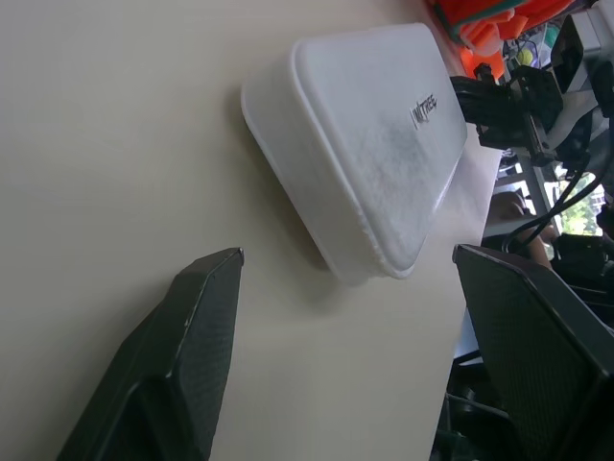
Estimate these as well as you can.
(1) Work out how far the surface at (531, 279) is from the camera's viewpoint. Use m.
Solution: 0.070m.
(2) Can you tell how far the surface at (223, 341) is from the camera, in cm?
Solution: 7.9cm.
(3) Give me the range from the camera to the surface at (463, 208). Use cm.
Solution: 29.7cm.
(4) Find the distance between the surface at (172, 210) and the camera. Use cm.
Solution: 10.1cm.
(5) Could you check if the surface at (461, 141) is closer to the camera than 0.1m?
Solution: No.
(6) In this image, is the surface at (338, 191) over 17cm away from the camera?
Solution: No.
